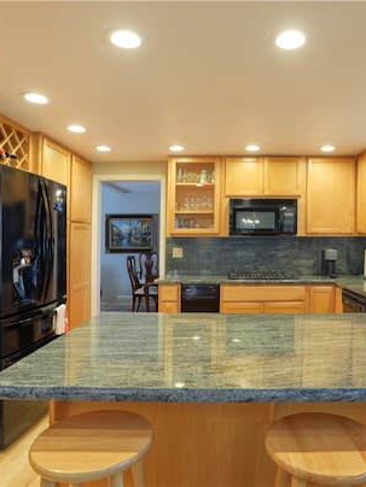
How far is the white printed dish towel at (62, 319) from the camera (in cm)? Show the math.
Edges: (61, 304), (61, 334)
Real size ≈ 22.4 cm
Size in the image = 334 - 304 = 30 px
Focal length ≈ 340 px
Distance = focal length · real size / size in the image = 340 · 22.4 / 30 = 253.9 cm
